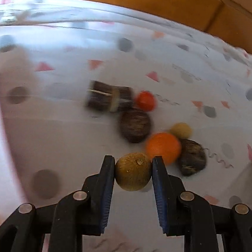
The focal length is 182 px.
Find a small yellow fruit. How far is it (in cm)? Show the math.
Position in the image: (181, 130)
Edge pixels: (173, 124), (190, 136)
Size in the image = sqrt((190 - 173)^2 + (136 - 124)^2) = 21 px
Real size: about 2.9 cm
Depth = focal length * real size / size in the image = 182 * 2.9 / 21 = 25.1 cm
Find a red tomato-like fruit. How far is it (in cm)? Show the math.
Position in the image: (145, 99)
Edge pixels: (137, 95), (155, 107)
Size in the image = sqrt((155 - 137)^2 + (107 - 95)^2) = 22 px
Real size: about 3.1 cm
Depth = focal length * real size / size in the image = 182 * 3.1 / 22 = 25.6 cm
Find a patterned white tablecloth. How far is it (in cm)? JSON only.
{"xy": [192, 91], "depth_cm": 33.2}
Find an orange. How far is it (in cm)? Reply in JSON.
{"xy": [164, 147], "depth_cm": 19.8}
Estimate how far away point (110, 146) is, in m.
0.208
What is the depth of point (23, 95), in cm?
20.5
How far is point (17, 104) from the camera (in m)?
0.194
